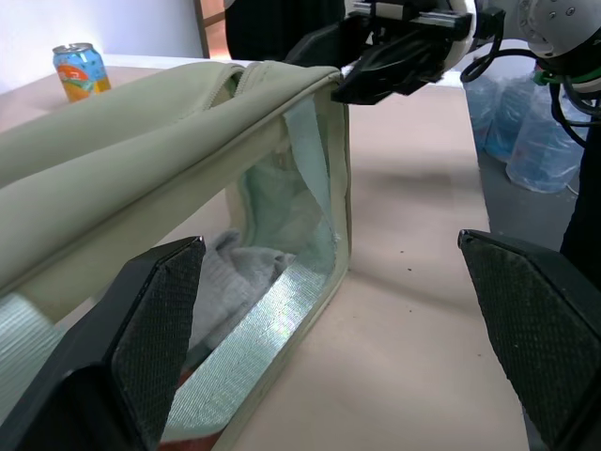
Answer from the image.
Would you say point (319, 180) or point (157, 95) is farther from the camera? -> point (319, 180)
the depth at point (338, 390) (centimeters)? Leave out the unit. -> 21.2
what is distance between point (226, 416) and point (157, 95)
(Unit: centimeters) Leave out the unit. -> 17.3
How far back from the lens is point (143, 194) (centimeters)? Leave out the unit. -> 12.1
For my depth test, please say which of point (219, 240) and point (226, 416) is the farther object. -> point (219, 240)
